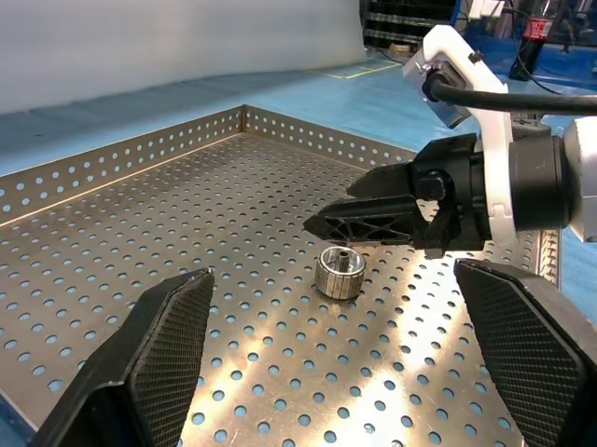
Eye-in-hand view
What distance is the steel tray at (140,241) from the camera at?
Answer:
29.8 centimetres.
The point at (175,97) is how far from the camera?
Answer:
61.8 centimetres.
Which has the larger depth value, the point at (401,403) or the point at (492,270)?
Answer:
The point at (401,403).
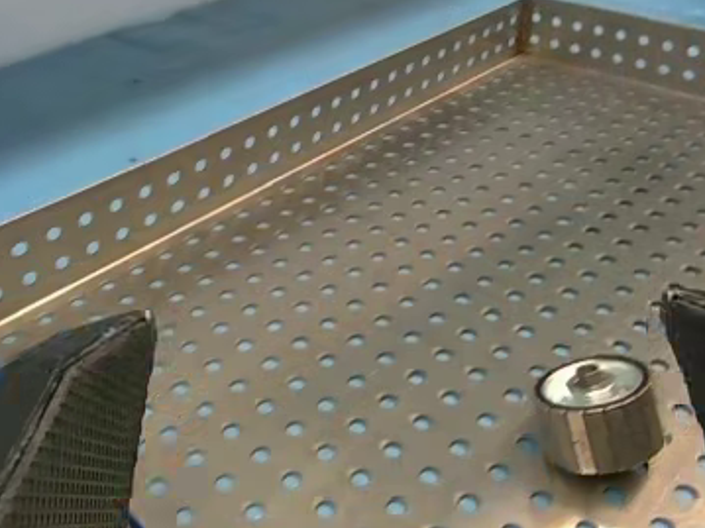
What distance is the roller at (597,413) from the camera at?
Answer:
22.8 centimetres.
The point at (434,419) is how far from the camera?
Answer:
26.4 centimetres.
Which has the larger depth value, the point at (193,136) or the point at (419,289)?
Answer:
The point at (193,136).
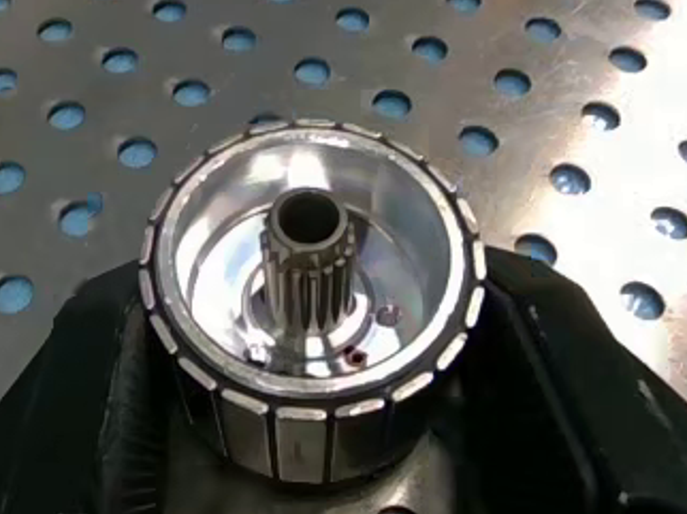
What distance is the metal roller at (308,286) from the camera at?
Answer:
8.8 centimetres.
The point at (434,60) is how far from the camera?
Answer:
15.2 centimetres.
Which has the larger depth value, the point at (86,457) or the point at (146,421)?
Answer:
The point at (146,421).
